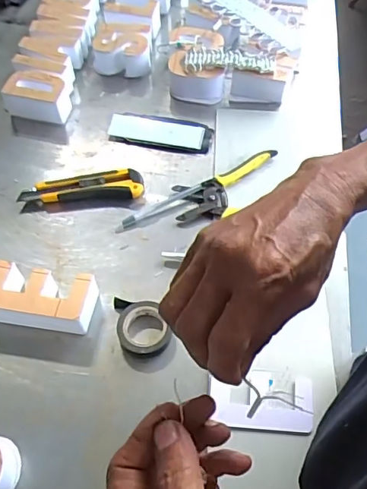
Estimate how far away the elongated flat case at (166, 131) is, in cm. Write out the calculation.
Edge pixels: (109, 125), (211, 141)
True size: about 15.0 cm
Apparent size = sqrt((211 - 109)^2 + (141 - 125)^2) = 103 px
Focal length: about 490 px
Depth = focal length * true size / apparent size = 490 * 15.0 / 103 = 71.4 cm
